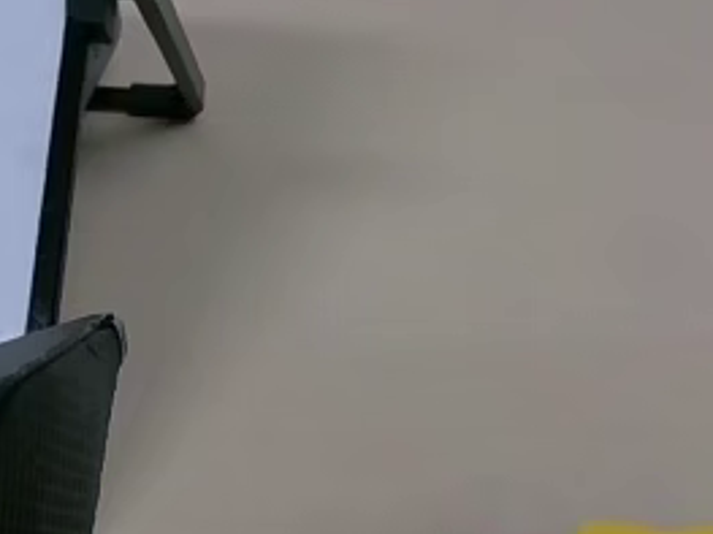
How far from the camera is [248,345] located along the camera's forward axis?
0.812 feet

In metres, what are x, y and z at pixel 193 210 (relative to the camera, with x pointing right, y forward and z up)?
(-0.042, 0.282, 0.015)

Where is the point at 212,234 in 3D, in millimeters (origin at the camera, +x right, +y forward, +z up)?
(-37, 276, 8)

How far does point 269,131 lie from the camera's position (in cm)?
31.1

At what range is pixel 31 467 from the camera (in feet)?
0.256

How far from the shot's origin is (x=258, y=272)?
0.266 m

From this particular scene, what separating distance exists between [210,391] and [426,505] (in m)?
0.054

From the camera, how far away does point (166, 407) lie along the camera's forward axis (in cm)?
23.2

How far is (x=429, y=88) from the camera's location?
33.6cm

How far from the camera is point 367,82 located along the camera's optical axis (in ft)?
1.101

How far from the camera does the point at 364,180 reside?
0.297m

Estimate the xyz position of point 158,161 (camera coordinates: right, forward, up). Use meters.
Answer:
(-0.055, 0.297, 0.029)

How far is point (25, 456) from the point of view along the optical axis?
0.077m
